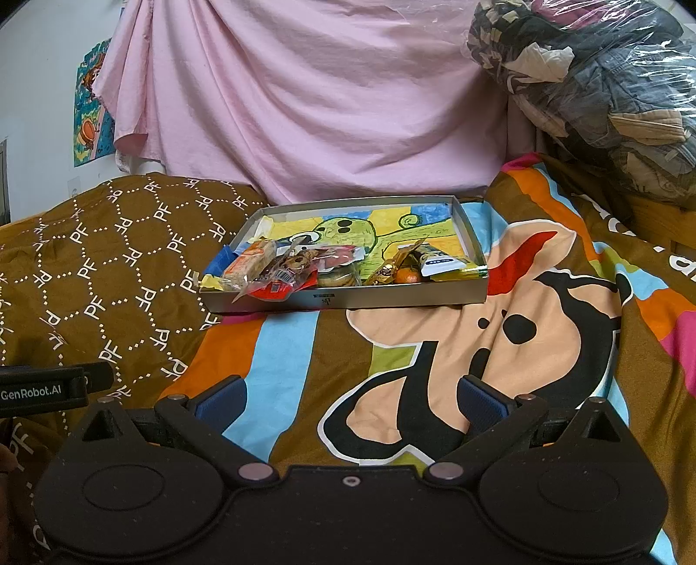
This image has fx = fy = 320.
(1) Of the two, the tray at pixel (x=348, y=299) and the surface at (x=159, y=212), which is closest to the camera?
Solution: The tray at pixel (x=348, y=299).
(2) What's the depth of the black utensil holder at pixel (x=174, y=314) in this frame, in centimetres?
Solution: I don't see any black utensil holder in this image.
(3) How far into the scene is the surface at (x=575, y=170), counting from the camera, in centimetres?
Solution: 43 cm.
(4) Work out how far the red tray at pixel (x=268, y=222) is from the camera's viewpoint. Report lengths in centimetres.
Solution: I can't spot any red tray.
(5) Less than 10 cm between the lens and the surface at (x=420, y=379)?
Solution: Nope.
